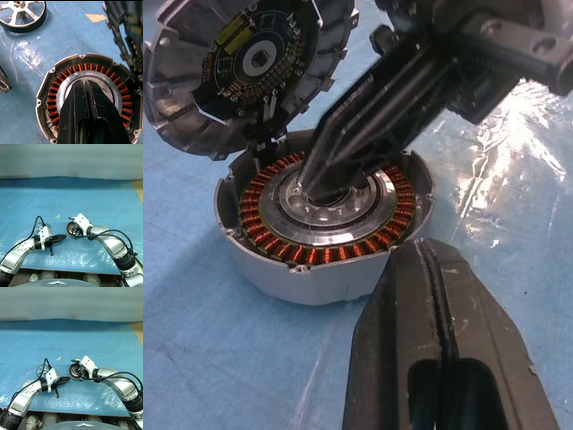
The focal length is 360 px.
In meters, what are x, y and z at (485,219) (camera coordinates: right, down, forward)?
(0.066, 0.002, 0.177)

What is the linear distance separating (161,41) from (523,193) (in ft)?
0.57

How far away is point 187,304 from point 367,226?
0.264 ft

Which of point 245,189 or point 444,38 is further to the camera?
point 245,189

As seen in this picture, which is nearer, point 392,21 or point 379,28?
point 392,21

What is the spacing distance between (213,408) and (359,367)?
84mm

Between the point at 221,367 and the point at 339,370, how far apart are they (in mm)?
42

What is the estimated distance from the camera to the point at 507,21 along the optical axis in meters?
0.11

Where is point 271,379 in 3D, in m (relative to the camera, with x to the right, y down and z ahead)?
(-0.030, 0.058, 0.125)

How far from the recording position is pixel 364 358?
63mm

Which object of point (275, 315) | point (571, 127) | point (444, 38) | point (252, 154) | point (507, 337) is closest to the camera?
point (507, 337)

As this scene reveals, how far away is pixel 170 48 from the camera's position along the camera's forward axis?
0.10m

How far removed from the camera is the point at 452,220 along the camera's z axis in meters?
0.18

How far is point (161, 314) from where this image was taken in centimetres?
14.5

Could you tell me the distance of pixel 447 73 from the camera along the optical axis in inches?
4.96

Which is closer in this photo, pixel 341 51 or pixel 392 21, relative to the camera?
pixel 392 21

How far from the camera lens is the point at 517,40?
0.10 meters

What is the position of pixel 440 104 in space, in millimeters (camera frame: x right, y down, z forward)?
(31, -42, 133)

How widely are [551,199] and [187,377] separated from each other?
0.19m

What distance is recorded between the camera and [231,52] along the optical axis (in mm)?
123

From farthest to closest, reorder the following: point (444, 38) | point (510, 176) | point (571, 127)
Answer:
point (571, 127) → point (510, 176) → point (444, 38)

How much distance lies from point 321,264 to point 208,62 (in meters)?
0.08

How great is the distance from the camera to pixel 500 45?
0.10 m
